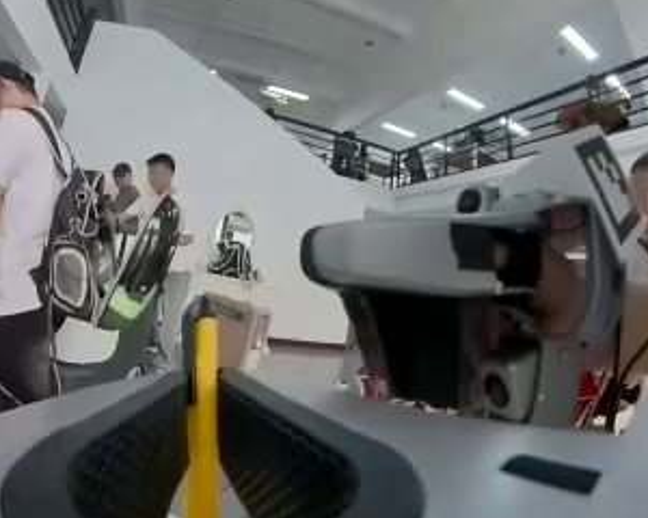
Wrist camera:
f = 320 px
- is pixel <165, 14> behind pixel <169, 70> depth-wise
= Yes.
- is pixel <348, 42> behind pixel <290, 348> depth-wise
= Yes.
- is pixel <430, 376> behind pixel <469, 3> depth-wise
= No.
